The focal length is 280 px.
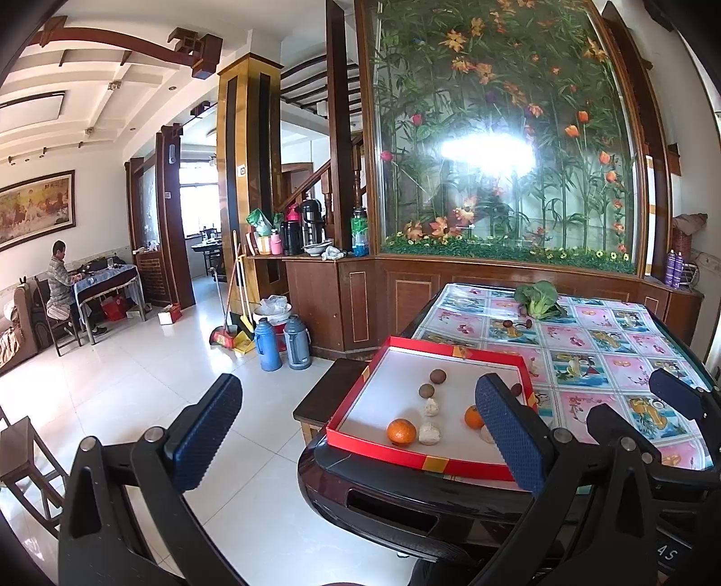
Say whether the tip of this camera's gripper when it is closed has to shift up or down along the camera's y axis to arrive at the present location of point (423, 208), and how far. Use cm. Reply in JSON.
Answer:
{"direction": "up", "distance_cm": 57.1}

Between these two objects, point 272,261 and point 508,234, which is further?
point 272,261

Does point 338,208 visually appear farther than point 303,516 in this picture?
Yes

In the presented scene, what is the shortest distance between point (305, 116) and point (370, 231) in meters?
3.75

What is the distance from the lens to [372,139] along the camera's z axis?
5.083 ft

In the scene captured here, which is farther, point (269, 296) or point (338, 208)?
point (269, 296)

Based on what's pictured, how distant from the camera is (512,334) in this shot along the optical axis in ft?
1.88

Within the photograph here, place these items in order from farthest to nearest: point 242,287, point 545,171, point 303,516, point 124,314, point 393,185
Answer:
1. point 124,314
2. point 242,287
3. point 393,185
4. point 545,171
5. point 303,516

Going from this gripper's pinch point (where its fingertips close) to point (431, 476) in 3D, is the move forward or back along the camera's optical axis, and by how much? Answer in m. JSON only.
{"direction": "forward", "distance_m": 0.119}

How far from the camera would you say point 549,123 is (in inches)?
42.75

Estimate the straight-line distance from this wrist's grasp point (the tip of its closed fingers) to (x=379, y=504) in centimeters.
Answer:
21.8

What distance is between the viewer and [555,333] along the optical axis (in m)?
0.55

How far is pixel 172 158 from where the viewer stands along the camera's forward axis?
8.717 feet

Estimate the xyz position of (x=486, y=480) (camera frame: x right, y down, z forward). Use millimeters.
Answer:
(144, 205, 236)

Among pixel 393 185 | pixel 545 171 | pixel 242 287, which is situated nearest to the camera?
pixel 545 171

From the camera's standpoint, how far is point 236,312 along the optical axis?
2.28 metres

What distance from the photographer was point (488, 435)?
0.940 ft

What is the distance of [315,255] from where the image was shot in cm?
173.7

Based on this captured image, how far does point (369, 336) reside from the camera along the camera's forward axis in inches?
74.20

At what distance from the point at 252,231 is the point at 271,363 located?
1.00 metres

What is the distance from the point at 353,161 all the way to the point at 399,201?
0.48m

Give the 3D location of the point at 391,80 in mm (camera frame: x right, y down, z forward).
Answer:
(221, -1410, 1383)

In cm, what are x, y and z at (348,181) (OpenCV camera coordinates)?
(-6.2, -77.7, 175.4)

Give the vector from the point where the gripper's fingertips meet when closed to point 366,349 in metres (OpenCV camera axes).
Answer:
(0.061, 0.328, 1.781)

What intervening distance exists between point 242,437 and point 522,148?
7.203 ft

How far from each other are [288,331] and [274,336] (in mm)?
117

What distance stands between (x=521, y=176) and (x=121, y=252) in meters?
5.29
